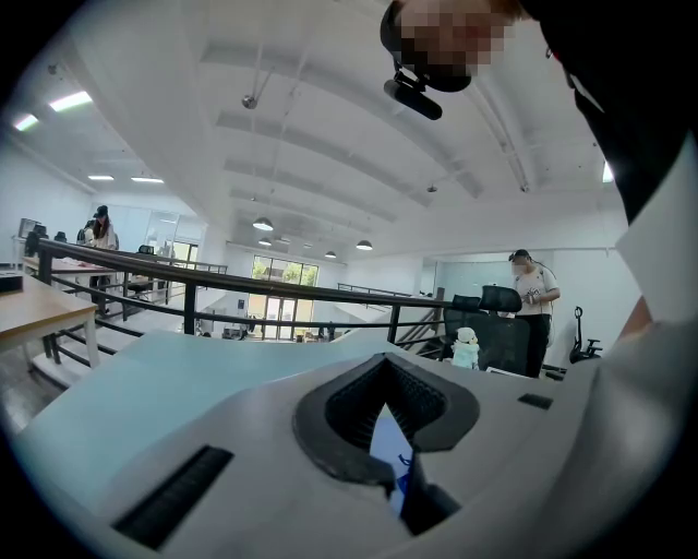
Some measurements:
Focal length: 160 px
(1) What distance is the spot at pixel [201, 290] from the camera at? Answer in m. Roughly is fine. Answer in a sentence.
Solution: The spot at pixel [201, 290] lies at roughly 3.76m from the camera.
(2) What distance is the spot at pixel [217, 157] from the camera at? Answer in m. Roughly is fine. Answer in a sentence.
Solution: The spot at pixel [217, 157] lies at roughly 2.76m from the camera.
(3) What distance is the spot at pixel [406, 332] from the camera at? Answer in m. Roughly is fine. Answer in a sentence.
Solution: The spot at pixel [406, 332] lies at roughly 3.40m from the camera.
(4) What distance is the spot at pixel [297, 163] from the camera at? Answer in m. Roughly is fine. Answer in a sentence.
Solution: The spot at pixel [297, 163] lies at roughly 3.32m from the camera.
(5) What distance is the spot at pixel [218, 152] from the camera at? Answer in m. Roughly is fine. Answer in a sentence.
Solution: The spot at pixel [218, 152] lies at roughly 2.63m from the camera.
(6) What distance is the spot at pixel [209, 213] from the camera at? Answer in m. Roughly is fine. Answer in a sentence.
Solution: The spot at pixel [209, 213] lies at roughly 3.51m from the camera.
